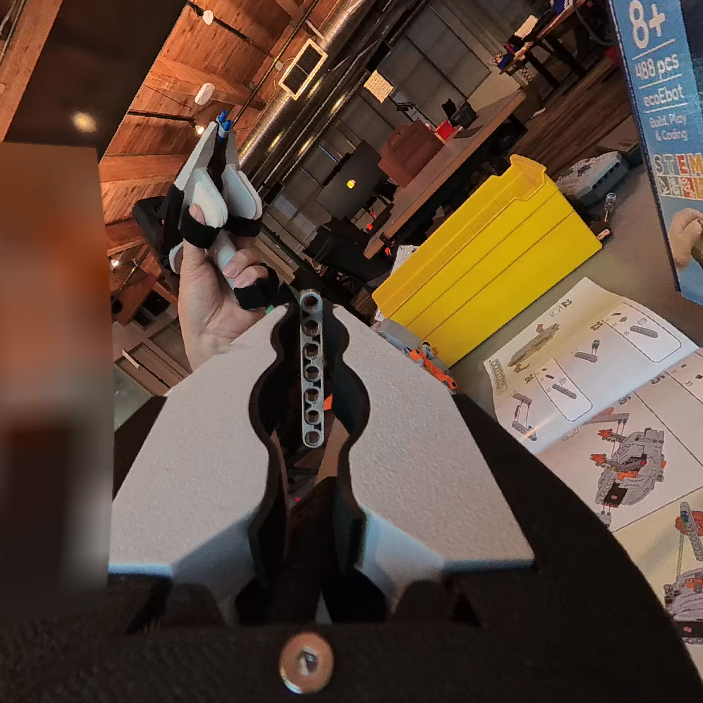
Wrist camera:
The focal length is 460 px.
From the viewpoint, the point at (534, 239) is farther than the point at (681, 357) by approximately 0.2 meters.
From the viewpoint, the point at (560, 127) is farther than the point at (402, 612) by approximately 4.4 meters.
From the viewpoint, the point at (611, 52) is farther than the point at (452, 167) by approximately 2.3 meters.
Seen from the camera, the point at (551, 165) lies at a depth of 3.7 meters.
Measured in 3D, the distance from the point at (452, 167) to the point at (611, 52) is 3.4 meters.
The point at (402, 612) and the point at (681, 357) are 0.3 meters apart.
